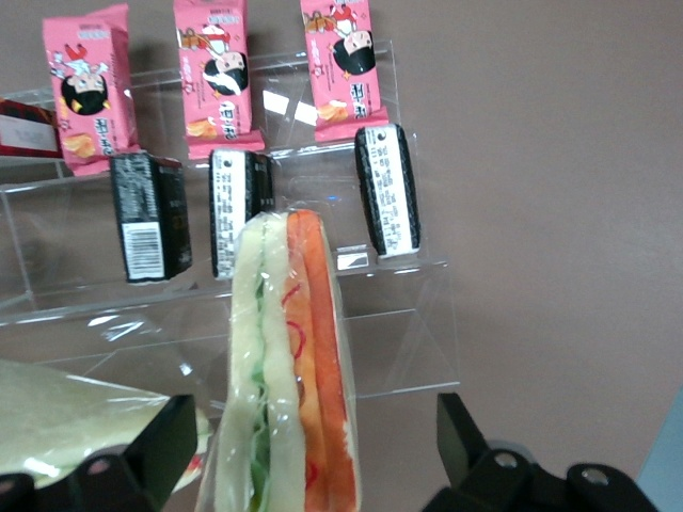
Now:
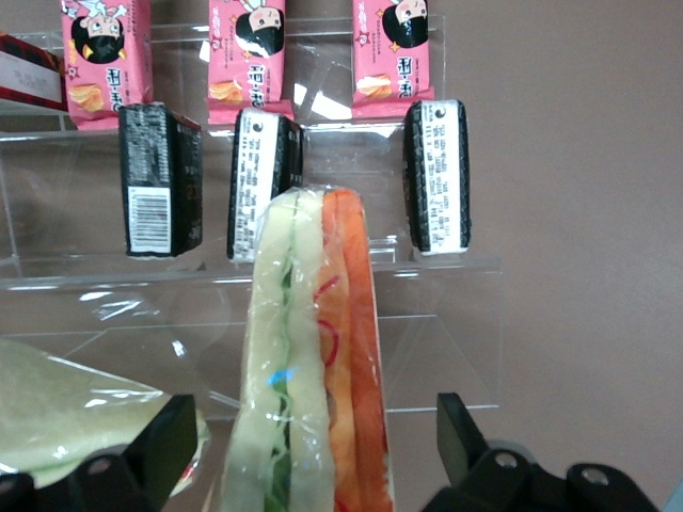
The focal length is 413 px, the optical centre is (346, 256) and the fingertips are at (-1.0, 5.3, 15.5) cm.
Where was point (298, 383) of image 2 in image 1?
[272, 374]
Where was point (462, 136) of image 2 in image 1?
[403, 153]
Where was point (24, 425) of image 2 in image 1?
[55, 431]
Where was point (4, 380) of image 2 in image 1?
[34, 397]
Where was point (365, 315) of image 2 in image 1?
[325, 313]
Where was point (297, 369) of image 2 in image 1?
[270, 362]
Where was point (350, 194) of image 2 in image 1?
[309, 214]
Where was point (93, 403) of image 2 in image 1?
[110, 410]
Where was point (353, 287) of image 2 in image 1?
[314, 292]
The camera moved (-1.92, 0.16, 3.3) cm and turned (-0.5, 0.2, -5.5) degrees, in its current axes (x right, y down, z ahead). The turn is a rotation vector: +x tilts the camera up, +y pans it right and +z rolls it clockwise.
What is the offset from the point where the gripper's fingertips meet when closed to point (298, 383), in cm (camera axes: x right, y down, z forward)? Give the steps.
Match in image 1: (272, 374)
Lens distortion: small
With the camera's turn undone = (272, 374) rotated by (0.5, -0.2, 5.5) degrees = (260, 363)
Shift in x = 260 - 298 = -38 px
Pixels from centre = 260 - 346 = -86 px
Depth = (focal length * move right - pixels from centre * move ahead) / shift = (413 * (-1.92) - (-86) * 3.3) / (-38) = (-792.96 - (-283.8)) / (-38) = -509.16 / (-38) = 13.4 cm
Right of the camera = (x - centre x) * depth / focal length = (298 - 346) * 13.4 / 413 = -1.6 cm
Down from the camera = (y - centre y) * depth / focal length = (383 - 256) * 13.4 / 413 = 4.1 cm
Offset = (right, down, depth) - fingertips = (-1.6, 4.1, 13.4) - (-1.0, 5.3, 15.5) = (-0.6, -1.2, -2.1) cm
Between the fingers? maybe
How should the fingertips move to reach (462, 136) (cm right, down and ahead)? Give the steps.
Match in image 1: (403, 153)
Lens distortion: small
With the camera's turn undone = (403, 153) rotated by (0.5, -0.2, 5.5) degrees = (411, 155)
Shift in x = 411 - 462 = -51 px
Pixels from centre = 411 - 346 = 65 px
Depth = (focal length * move right - pixels from centre * move ahead) / shift = (413 * (-1.92) - 65 * 3.3) / (-51) = (-792.96 - 214.5) / (-51) = -1007.46 / (-51) = 19.8 cm
Right of the camera = (x - centre x) * depth / focal length = (462 - 346) * 19.8 / 413 = 5.6 cm
Down from the camera = (y - centre y) * depth / focal length = (136 - 256) * 19.8 / 413 = -5.8 cm
Offset = (right, down, depth) - fingertips = (5.6, -5.8, 19.8) - (-1.0, 5.3, 15.5) = (6.6, -11.1, 4.3) cm
Between the fingers? no
